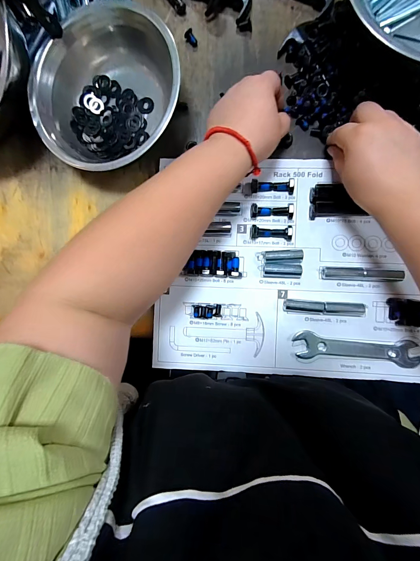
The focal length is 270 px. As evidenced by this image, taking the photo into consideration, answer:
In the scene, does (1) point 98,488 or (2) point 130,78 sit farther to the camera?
(2) point 130,78

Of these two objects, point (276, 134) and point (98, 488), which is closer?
point (98, 488)

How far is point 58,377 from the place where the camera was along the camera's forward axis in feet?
0.554

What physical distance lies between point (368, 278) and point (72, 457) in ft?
1.169

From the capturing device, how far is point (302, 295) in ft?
1.152

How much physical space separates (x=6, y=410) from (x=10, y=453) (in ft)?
0.079

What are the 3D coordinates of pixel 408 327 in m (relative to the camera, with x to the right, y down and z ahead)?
(0.252, 0.060, 0.341)

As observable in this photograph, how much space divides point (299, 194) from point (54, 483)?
1.175 feet

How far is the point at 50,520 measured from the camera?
0.123 m

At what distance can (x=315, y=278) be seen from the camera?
35.0 cm

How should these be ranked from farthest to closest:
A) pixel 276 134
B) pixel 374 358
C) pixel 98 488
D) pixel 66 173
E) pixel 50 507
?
1. pixel 66 173
2. pixel 374 358
3. pixel 276 134
4. pixel 98 488
5. pixel 50 507

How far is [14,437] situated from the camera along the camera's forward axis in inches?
5.24

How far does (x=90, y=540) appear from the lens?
131mm

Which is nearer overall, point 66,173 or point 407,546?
point 407,546

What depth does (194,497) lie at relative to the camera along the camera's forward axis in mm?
146

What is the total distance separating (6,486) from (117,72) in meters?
0.442

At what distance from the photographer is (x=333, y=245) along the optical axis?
0.348 m

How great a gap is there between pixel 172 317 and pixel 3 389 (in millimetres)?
224

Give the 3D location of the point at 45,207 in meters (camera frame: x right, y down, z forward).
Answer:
(-0.230, -0.102, 0.382)

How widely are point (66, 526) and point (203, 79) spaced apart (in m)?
0.452

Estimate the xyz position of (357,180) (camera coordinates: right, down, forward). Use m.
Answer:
(0.152, -0.102, 0.276)

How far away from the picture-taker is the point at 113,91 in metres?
0.367

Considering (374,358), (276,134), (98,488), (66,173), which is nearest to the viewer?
(98,488)
